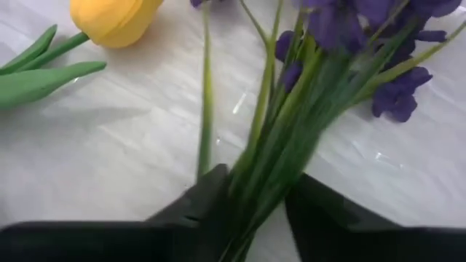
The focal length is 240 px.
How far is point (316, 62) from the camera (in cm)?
10.4
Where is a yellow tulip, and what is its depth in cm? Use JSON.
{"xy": [113, 21], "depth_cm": 11.3}
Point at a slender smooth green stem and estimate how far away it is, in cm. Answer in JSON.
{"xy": [80, 38], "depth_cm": 12.7}
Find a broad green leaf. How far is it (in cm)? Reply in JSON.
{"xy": [26, 86], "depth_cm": 12.0}
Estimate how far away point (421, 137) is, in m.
0.124
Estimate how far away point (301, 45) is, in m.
0.113
